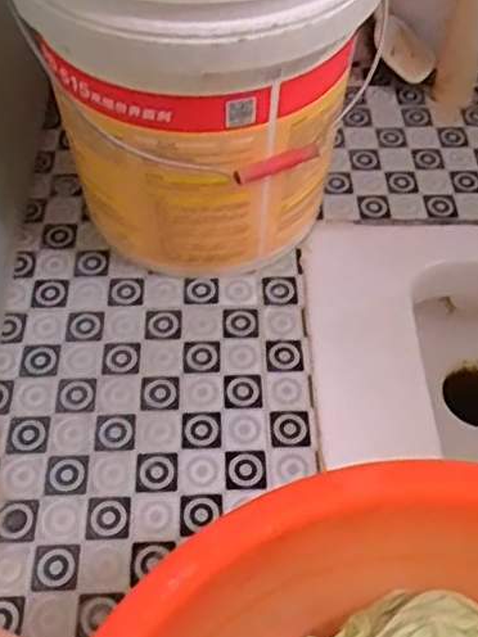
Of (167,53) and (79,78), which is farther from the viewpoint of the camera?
(79,78)

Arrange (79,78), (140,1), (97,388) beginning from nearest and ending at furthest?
(140,1), (79,78), (97,388)

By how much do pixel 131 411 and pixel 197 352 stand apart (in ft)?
0.270

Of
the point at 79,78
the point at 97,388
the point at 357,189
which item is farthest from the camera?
the point at 357,189

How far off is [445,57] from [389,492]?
0.614 meters

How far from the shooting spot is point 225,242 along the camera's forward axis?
2.310 ft

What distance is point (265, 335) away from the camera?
2.350 ft

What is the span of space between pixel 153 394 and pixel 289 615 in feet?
0.746

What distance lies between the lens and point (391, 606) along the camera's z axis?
0.527 metres

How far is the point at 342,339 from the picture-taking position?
73.1 cm

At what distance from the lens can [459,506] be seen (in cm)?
49.5

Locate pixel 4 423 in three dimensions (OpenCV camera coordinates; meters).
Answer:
(-0.204, 0.090, 0.663)

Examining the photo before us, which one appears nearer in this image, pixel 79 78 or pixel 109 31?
pixel 109 31

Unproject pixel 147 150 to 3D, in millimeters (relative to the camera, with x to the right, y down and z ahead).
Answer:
(-75, -136, 601)

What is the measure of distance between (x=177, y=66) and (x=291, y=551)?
0.340m

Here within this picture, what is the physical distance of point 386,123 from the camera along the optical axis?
2.901 feet

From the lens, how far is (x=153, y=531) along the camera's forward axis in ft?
2.004

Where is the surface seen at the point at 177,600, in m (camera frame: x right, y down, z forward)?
(-0.035, 0.163, 0.447)

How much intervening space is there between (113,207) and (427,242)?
1.084 feet

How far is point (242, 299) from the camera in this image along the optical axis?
2.426ft

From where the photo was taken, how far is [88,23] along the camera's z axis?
512mm

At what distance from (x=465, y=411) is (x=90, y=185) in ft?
1.639

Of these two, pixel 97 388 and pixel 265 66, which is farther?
pixel 97 388
